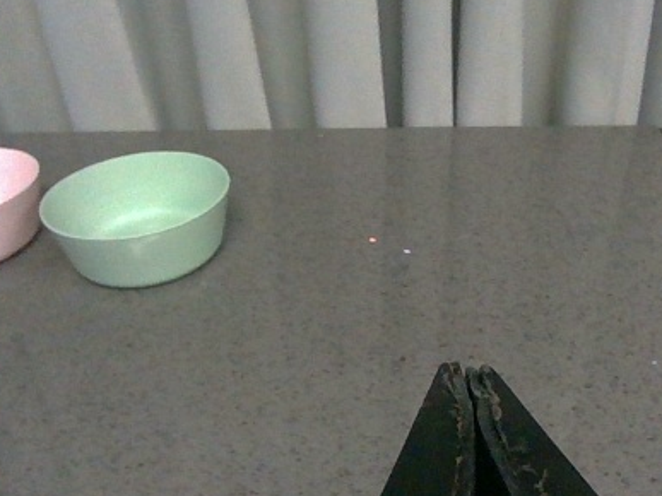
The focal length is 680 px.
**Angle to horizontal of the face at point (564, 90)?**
roughly 89°

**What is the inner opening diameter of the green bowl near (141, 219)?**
roughly 4.5in

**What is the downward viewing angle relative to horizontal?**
roughly 33°

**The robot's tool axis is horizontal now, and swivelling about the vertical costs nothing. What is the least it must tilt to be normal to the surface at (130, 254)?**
roughly 16°

